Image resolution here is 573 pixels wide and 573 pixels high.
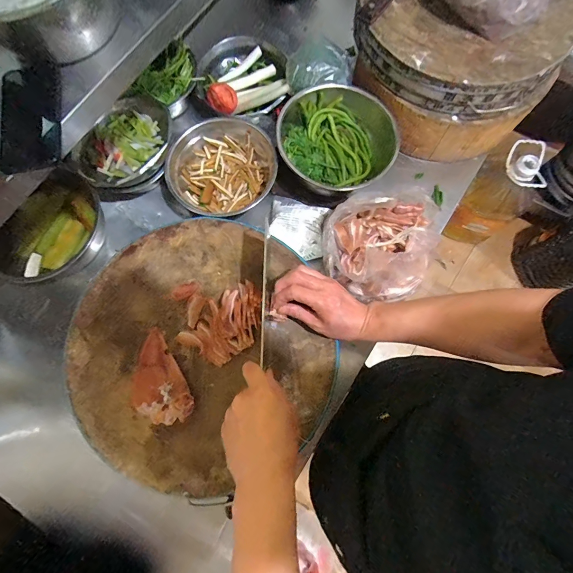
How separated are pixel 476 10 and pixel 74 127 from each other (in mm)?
739

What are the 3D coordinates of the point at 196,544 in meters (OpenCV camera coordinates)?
(-0.168, 0.478, 0.620)

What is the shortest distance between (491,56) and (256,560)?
81.0cm

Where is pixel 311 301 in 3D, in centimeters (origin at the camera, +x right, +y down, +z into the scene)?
(3.4, 2.1, 45.8)

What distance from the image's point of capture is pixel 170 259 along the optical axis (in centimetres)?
54.4

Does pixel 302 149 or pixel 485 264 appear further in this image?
pixel 485 264

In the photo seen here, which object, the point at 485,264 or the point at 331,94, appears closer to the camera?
the point at 331,94

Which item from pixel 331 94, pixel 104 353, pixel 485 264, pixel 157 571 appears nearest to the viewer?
pixel 104 353

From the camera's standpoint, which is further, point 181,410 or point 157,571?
point 157,571

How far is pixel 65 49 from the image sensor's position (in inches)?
17.88

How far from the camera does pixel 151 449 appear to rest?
1.584 ft

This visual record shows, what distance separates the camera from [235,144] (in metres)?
0.743

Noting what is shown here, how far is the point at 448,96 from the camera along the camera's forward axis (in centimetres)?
60.6

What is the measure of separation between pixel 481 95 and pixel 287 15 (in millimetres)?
592

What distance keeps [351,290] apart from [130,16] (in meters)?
0.574

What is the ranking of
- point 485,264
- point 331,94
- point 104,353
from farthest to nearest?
point 485,264
point 331,94
point 104,353

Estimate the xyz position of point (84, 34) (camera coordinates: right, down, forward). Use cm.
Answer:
(-28.9, -36.0, 47.8)

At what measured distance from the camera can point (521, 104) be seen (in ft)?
2.129

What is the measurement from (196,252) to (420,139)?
0.522 meters

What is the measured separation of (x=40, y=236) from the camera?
675mm

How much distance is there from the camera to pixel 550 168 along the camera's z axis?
1.217 metres

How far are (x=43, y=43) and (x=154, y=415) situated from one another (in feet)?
1.692

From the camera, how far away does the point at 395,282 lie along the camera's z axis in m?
0.618
